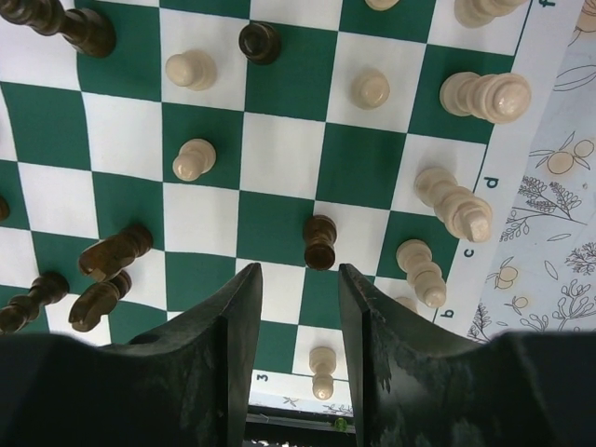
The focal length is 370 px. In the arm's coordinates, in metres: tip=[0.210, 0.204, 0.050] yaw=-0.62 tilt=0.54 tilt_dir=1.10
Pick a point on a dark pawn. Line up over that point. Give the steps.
Dark pawn: pixel (259, 41)
Where the gripper would land: (300, 262)
Error right in the picture ~ -0.013 m
Error up in the picture ~ 0.088 m
Picture right, in the arm's axes = (cos(yaw), sin(yaw)) = (cos(-0.62), sin(-0.62)) = (0.814, -0.581)
Picture up, in the arm's axes = (-sin(yaw), cos(yaw)) = (0.581, 0.814)
Move = error right * picture right + error up * picture up = -0.013 * (0.814, -0.581) + 0.088 * (0.581, 0.814) = (0.041, 0.079) m
Target = tip + move = (0.210, 0.204) + (0.041, 0.079) = (0.251, 0.283) m
Distance to move = sqrt(0.041**2 + 0.079**2) = 0.089 m
Lined up before moving (within 0.02 m)? 0.089 >= 0.02, so no
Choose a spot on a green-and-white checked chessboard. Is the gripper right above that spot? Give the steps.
Green-and-white checked chessboard: pixel (94, 129)
Where the gripper would land: (300, 262)
Error right in the picture ~ -0.098 m
Error up in the picture ~ 0.055 m
Picture right, in the arm's axes = (cos(yaw), sin(yaw)) = (cos(-0.62), sin(-0.62)) = (0.814, -0.581)
Picture up, in the arm's axes = (-sin(yaw), cos(yaw)) = (0.581, 0.814)
Move = error right * picture right + error up * picture up = -0.098 * (0.814, -0.581) + 0.055 * (0.581, 0.814) = (-0.048, 0.102) m
Target = tip + move = (0.210, 0.204) + (-0.048, 0.102) = (0.162, 0.306) m
Distance to move = sqrt((-0.048)**2 + 0.102**2) = 0.113 m
Lined up (within 0.02 m)? 0.113 >= 0.02, so no
